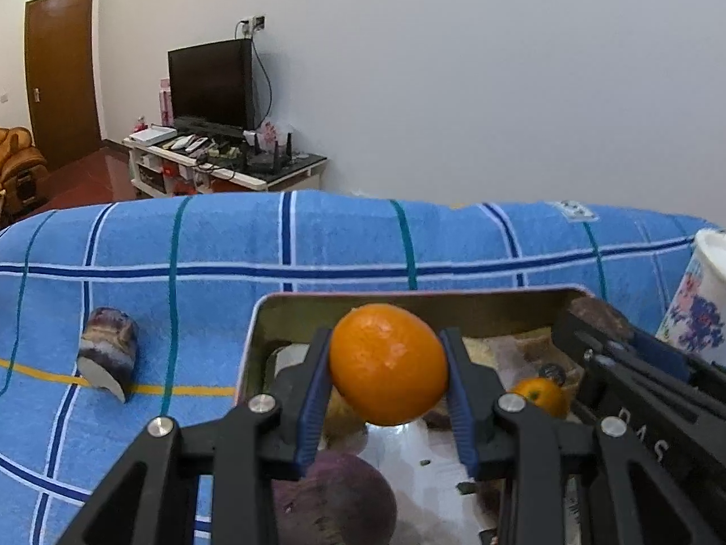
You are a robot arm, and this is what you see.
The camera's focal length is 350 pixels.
- With the blue cloth @ (196, 332) as the reference, is the purple fruit @ (335, 516) to its left or right in the image?
= right
- For grasp planning: is the width of the small orange @ (389, 360) less than 20 millimetres?
= No.
- right or left: where does the blue cloth @ (196, 332) have to go to get to the small orange @ (389, 360)?
= right
- If the purple fruit @ (335, 516) is the reference, is the blue cloth @ (196, 332) farther from the camera or closer?
= farther
- The small orange @ (389, 360) is the goal; which way does the blue cloth @ (196, 332) move relative to the camera: farther or closer?
= closer
- If the robot picked up the purple fruit @ (335, 516), which way would it have to carry it in the image to reach the small orange @ (389, 360), down or up?
= up
